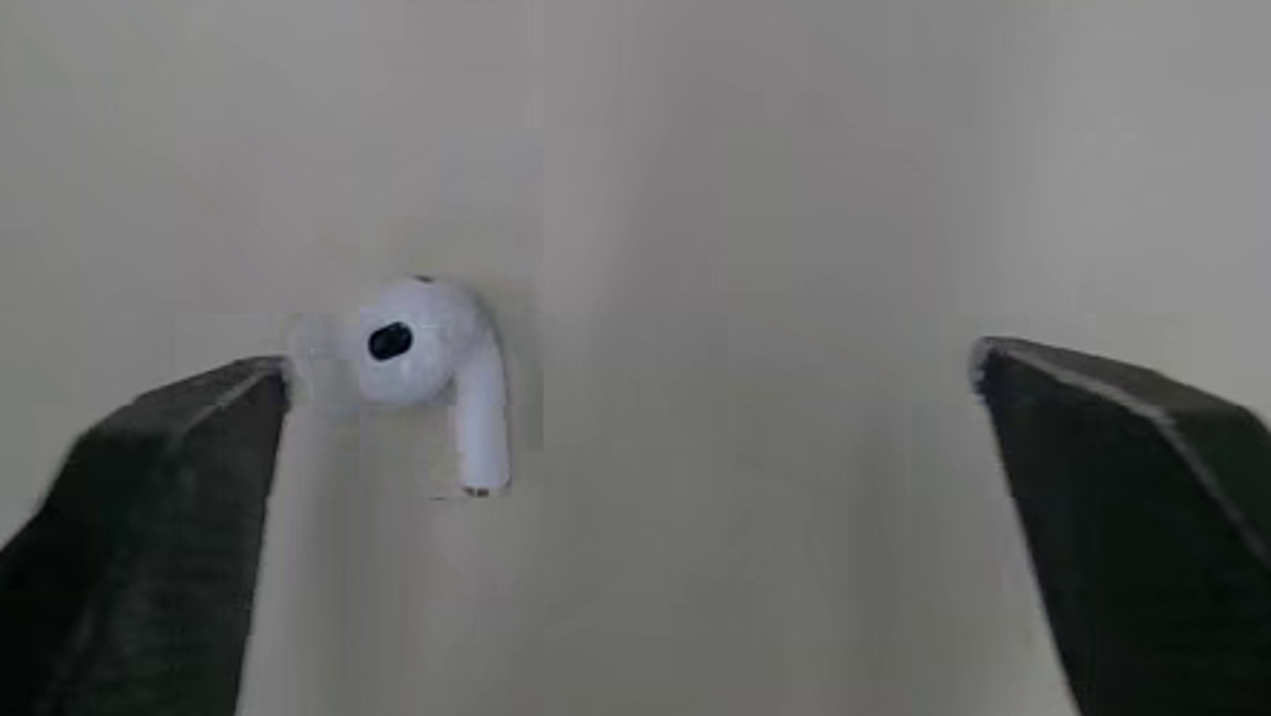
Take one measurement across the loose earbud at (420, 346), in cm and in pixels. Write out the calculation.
Actual size ≈ 2.1 cm
Opposite edges: (372, 302), (507, 426)
Size in pixels = √((507 − 372)² + (426 − 302)²) = 183 px
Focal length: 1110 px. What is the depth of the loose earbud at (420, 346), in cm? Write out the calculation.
Depth = focal length × actual size ÷ size in pixels = 1110 × 2.1 ÷ 183 = 12.7 cm
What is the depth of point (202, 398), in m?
0.087
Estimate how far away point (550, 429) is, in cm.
12.7
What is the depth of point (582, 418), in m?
0.127
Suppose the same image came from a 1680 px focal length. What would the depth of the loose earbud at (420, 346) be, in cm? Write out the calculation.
Depth = focal length × actual size ÷ size in pixels = 1680 × 2.1 ÷ 183 = 19.3 cm
